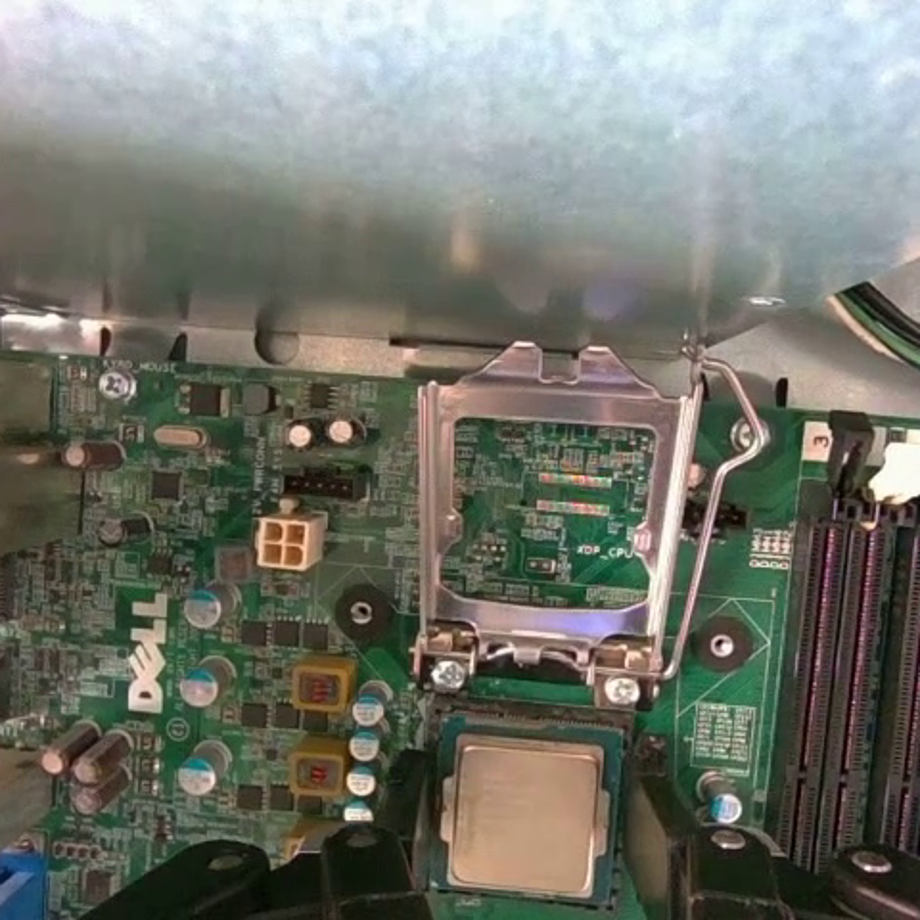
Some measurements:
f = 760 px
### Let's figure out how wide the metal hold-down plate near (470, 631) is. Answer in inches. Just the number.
1.8

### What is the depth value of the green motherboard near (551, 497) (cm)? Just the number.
15.7

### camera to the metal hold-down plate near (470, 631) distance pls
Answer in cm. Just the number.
15.4

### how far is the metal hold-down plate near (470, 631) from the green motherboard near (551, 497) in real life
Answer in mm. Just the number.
32

